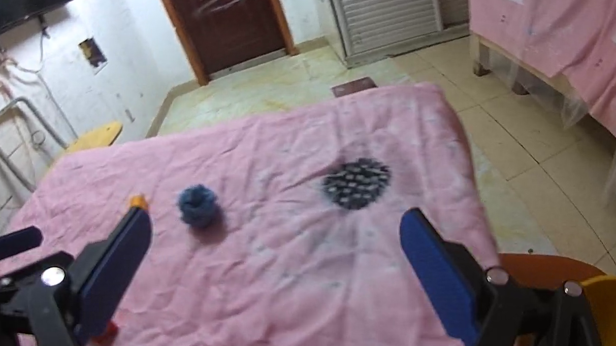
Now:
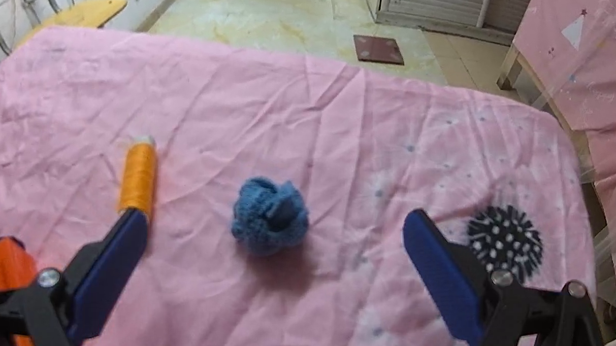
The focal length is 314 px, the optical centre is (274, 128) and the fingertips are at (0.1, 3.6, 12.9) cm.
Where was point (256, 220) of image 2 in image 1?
[185, 205]
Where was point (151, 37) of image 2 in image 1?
[136, 142]
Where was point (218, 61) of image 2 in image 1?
[175, 143]
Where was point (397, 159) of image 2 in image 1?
[276, 159]
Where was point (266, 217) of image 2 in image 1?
[188, 202]
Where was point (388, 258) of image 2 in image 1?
[268, 211]
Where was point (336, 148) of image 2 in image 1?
[238, 166]
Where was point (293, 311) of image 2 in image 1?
[216, 250]
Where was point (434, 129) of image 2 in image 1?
[304, 133]
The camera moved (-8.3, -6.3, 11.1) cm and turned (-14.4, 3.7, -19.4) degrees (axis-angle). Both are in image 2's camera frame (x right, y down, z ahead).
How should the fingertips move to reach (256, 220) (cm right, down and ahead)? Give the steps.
Match in image 1: (185, 205)
Lens distortion: small
With the camera's turn undone = (185, 205) rotated by (14.4, -3.7, 19.4) degrees = (157, 90)
Parallax in y = 90 - 220 = -130 px
Pixels from centre = 90 - 128 = -38 px
Depth = (focal length * move down - pixels from centre * move ahead) / parallax = (314 * (-6.3) - (-38) * 11.1) / (-130) = (-1978.2 - (-421.8)) / (-130) = -1556.4 / (-130) = 12.0 cm
Right of the camera = (x - centre x) * depth / focal length = (256 - 274) * 12.0 / 314 = -0.7 cm
Down from the camera = (y - centre y) * depth / focal length = (220 - 128) * 12.0 / 314 = 3.5 cm
From the fingertips = (right, down, depth) - fingertips = (-0.7, 3.5, 12.0) - (0.1, 3.6, 12.9) = (-0.8, -0.1, -0.9) cm
Between the fingers? yes
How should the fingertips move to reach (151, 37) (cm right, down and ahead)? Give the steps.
Match in image 1: (136, 142)
Lens distortion: too large to triangulate
Depth by eye: about 27.0 cm
Right of the camera: about -11.6 cm
Down from the camera: about -8.5 cm
From the fingertips = (right, down, depth) - fingertips = (-11.6, -8.5, 27.0) - (0.1, 3.6, 12.9) = (-11.7, -12.1, 14.1) cm
Between the fingers? no
